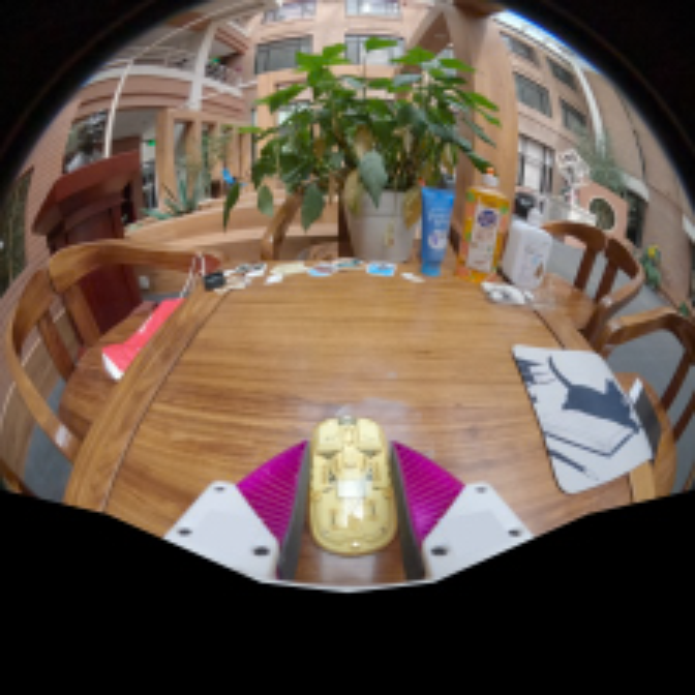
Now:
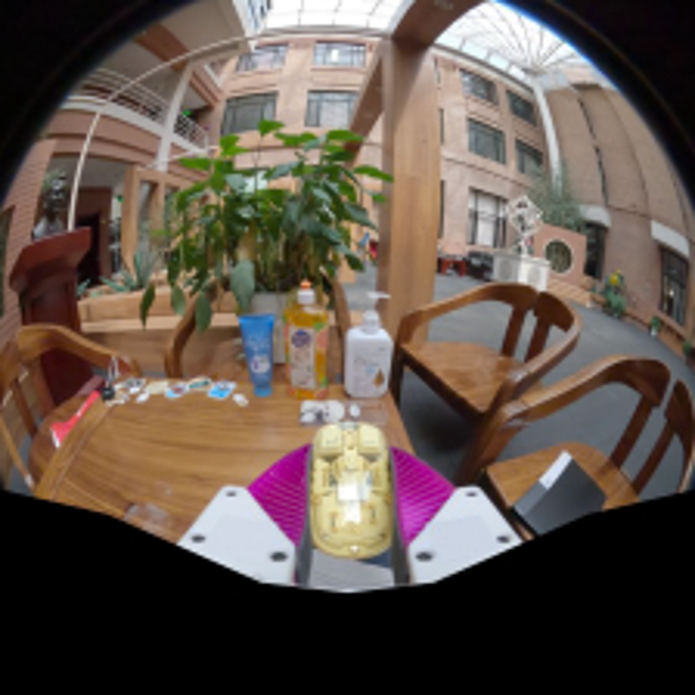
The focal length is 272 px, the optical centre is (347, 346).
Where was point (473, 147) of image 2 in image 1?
[519, 96]
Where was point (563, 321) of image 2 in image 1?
[629, 268]
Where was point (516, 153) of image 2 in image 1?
[561, 110]
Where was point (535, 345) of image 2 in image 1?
[605, 284]
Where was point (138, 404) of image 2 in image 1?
[269, 286]
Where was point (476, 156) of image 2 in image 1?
[522, 105]
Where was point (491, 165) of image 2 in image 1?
[538, 116]
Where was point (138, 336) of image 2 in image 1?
hidden
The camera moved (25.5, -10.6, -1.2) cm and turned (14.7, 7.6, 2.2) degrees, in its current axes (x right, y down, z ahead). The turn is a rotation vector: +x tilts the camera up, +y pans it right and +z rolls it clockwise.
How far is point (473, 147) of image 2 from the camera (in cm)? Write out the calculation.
In image 1: (519, 96)
Lens distortion: too large to triangulate
Depth by eye ≈ 572.9 cm
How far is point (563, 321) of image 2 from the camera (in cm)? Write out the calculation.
In image 1: (629, 268)
Lens distortion: too large to triangulate
Depth by eye ≈ 85.8 cm
